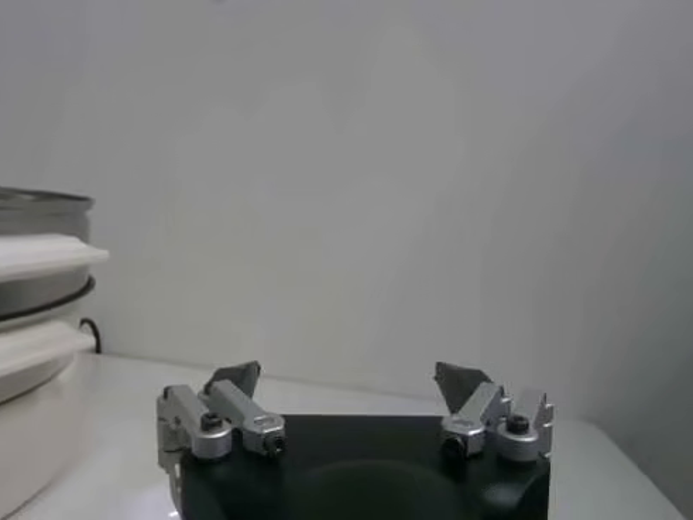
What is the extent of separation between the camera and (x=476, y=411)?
0.532 feet

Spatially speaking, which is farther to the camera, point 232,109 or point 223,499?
point 232,109

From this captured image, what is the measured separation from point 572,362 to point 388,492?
0.51m

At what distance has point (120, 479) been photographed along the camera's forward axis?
375 millimetres

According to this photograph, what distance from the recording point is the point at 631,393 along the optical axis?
1.828 ft

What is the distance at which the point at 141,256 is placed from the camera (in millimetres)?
595

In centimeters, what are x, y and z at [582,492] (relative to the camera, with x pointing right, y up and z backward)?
(21.2, -20.9, -42.1)

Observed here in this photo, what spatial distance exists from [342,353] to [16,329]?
14.69 inches

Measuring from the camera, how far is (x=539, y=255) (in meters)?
0.55

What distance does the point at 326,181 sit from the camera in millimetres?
560

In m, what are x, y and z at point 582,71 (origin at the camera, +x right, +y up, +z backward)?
(0.259, 0.207, -0.518)

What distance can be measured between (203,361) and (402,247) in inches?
11.81

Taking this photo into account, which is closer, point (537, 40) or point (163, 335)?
point (537, 40)

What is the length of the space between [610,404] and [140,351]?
59.9cm

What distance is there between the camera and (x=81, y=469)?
38.2cm

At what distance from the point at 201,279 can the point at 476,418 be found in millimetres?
492

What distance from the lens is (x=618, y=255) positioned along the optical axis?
53.8 centimetres

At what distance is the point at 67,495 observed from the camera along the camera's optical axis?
349 millimetres

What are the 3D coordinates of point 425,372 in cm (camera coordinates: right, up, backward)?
(9.7, -13.9, -57.6)

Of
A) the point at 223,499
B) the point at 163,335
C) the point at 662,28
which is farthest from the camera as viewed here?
the point at 163,335

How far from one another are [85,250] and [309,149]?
319 mm

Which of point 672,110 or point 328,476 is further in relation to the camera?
point 672,110

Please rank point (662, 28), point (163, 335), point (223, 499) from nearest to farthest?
point (223, 499) → point (662, 28) → point (163, 335)
